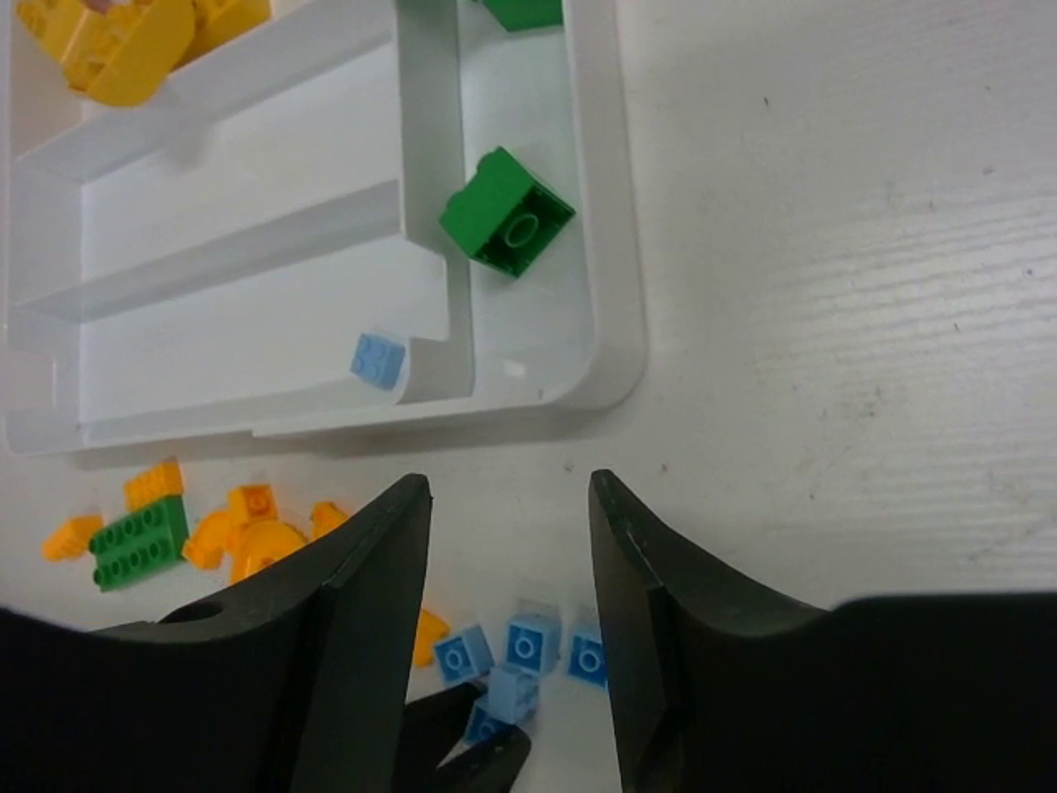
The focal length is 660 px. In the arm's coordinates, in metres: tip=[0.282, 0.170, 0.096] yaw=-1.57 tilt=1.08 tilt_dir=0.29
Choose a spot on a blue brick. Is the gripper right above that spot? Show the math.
Blue brick: pixel (380, 356)
Spot straight below the gripper: (623, 485)
Gap right in the image ~ -0.086 m
Gap up in the image ~ 0.048 m
Image right, in the arm's axes = (cos(yaw), sin(yaw)) = (cos(-1.57), sin(-1.57)) = (0.001, -1.000)
Image up, in the arm's axes = (-sin(yaw), cos(yaw)) = (1.000, 0.001)
Move = gap right * image right + gap up * image up = -0.086 * (0.001, -1.000) + 0.048 * (1.000, 0.001) = (0.048, 0.086) m
Target = tip + move = (0.282, 0.170) + (0.048, 0.086) = (0.330, 0.256) m
Length of the move = sqrt(0.048**2 + 0.086**2) = 0.098 m
Lined up (within 0.02 m)? 0.098 >= 0.02, so no
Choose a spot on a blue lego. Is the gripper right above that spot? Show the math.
Blue lego: pixel (534, 635)
Spot straight below the gripper: (623, 485)
Gap right in the image ~ -0.030 m
Gap up in the image ~ -0.049 m
Image right, in the arm's axes = (cos(yaw), sin(yaw)) = (cos(-1.57), sin(-1.57)) = (0.001, -1.000)
Image up, in the arm's axes = (-sin(yaw), cos(yaw)) = (1.000, 0.001)
Move = gap right * image right + gap up * image up = -0.030 * (0.001, -1.000) + (-0.049) * (1.000, 0.001) = (-0.049, 0.030) m
Target = tip + move = (0.282, 0.170) + (-0.049, 0.030) = (0.233, 0.200) m
Length of the move = sqrt((-0.049)**2 + 0.030**2) = 0.057 m
Lined up (within 0.02 m)? 0.057 >= 0.02, so no
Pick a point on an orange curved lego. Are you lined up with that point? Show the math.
Orange curved lego: pixel (270, 541)
Spot straight below the gripper: (623, 485)
Gap right in the image ~ -0.153 m
Gap up in the image ~ -0.021 m
Image right, in the arm's axes = (cos(yaw), sin(yaw)) = (cos(-1.57), sin(-1.57)) = (0.001, -1.000)
Image up, in the arm's axes = (-sin(yaw), cos(yaw)) = (1.000, 0.001)
Move = gap right * image right + gap up * image up = -0.153 * (0.001, -1.000) + (-0.021) * (1.000, 0.001) = (-0.021, 0.153) m
Target = tip + move = (0.282, 0.170) + (-0.021, 0.153) = (0.261, 0.323) m
Length of the move = sqrt((-0.021)**2 + 0.153**2) = 0.154 m
Lined up (within 0.02 m)? 0.154 >= 0.02, so no
